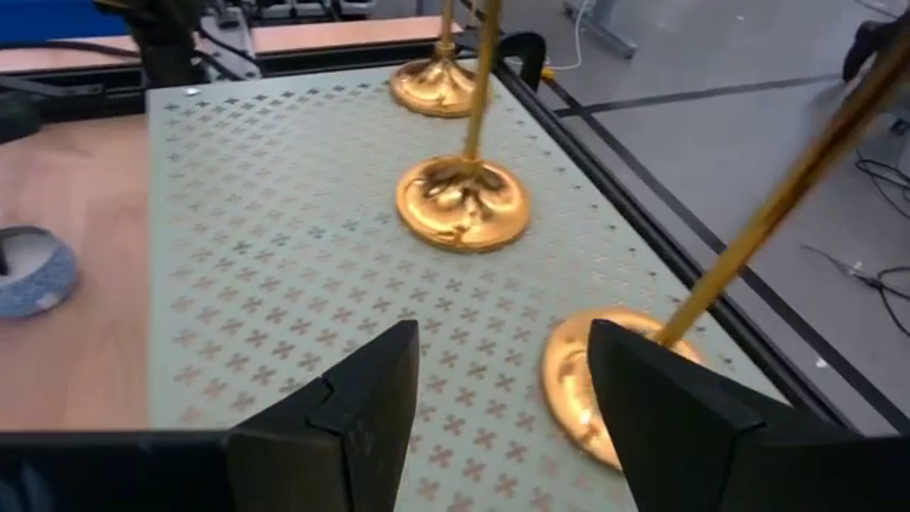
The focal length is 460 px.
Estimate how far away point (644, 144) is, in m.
2.149
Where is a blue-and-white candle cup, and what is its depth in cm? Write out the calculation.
Position in the image: (39, 278)
Edges: (39, 228), (39, 312)
Size in the image = 312 - 228 = 84 px
Physical size ≈ 5.9 cm
Depth = focal length * physical size / size in the image = 460 * 5.9 / 84 = 32.3 cm
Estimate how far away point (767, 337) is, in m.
0.336
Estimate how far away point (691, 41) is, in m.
2.985
